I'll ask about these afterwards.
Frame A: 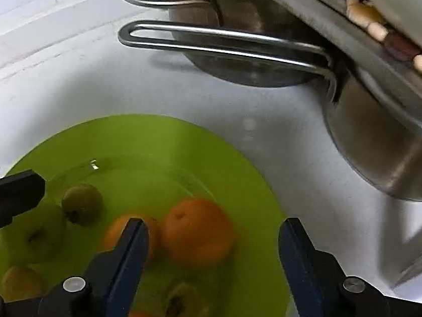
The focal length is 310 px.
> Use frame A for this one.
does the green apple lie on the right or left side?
left
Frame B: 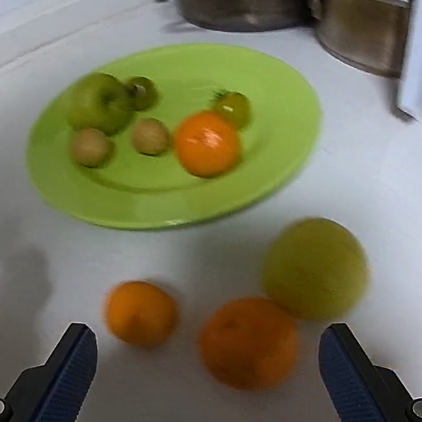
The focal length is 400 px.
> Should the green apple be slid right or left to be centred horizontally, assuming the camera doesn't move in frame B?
right
